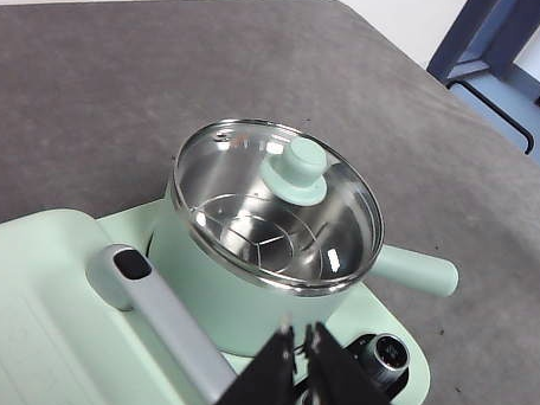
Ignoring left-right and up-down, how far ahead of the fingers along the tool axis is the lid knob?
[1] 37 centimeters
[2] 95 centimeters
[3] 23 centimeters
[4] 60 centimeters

3

